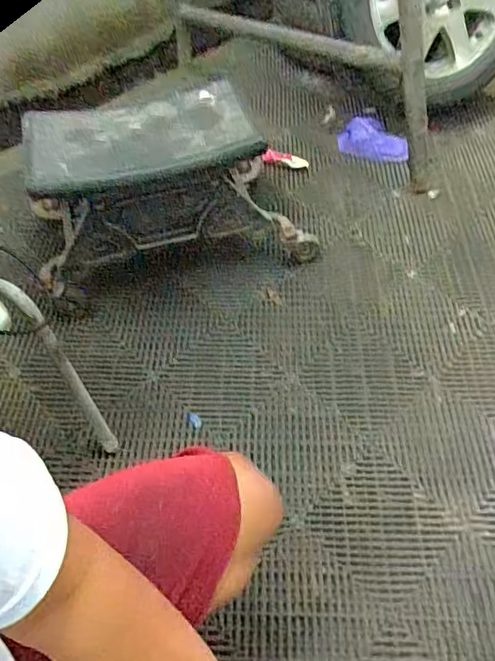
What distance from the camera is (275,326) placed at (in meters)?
1.132

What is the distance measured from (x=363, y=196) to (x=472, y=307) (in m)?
0.402

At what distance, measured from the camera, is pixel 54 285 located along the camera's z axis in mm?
1101

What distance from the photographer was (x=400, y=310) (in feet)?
3.799

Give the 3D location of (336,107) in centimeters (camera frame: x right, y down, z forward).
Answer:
(26.4, -65.8, 154.8)

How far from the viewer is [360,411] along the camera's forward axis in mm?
1005

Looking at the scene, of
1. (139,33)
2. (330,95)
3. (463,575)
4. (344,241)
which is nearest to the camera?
(463,575)

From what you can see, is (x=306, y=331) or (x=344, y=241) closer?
(x=306, y=331)

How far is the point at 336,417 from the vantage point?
100.2 cm

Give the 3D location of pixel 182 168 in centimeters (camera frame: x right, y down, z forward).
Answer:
(-12.4, -30.6, 99.1)

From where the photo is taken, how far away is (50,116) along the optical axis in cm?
100.4

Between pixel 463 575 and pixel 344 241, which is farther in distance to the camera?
pixel 344 241

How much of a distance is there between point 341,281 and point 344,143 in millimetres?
460

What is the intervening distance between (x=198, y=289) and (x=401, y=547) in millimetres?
658

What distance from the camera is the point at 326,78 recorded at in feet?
4.992

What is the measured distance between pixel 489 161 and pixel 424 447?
867mm

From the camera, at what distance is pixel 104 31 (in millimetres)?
1765

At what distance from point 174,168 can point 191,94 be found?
20.9 cm

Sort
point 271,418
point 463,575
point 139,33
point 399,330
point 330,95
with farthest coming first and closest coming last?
point 139,33, point 330,95, point 399,330, point 271,418, point 463,575

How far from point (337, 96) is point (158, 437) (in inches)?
43.57

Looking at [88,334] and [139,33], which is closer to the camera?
[88,334]

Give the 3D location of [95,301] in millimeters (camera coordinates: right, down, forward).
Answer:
(-324, -62, 1118)

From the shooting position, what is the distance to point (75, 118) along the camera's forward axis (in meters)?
1.036
